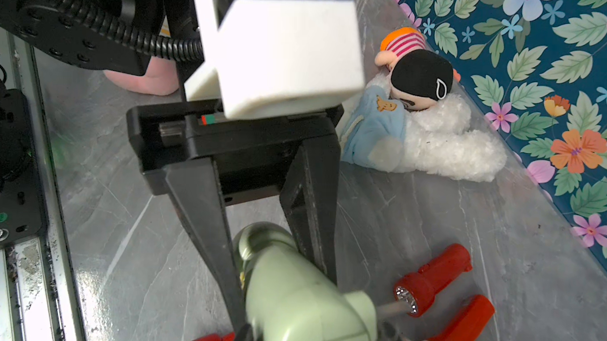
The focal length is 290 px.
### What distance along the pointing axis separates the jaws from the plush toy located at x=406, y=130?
Moving straight along its axis, the tool tip reaches the level of the plush toy located at x=406, y=130 after 324 millimeters.

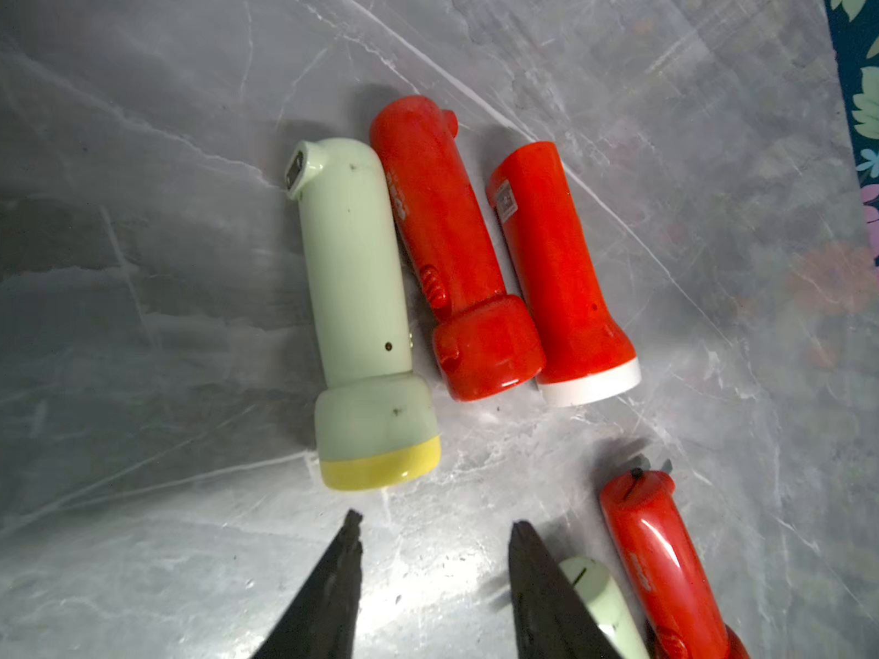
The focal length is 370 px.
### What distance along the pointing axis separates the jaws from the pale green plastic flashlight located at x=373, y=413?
Moving straight along its axis, the tool tip reaches the level of the pale green plastic flashlight located at x=373, y=413 after 36 millimeters.

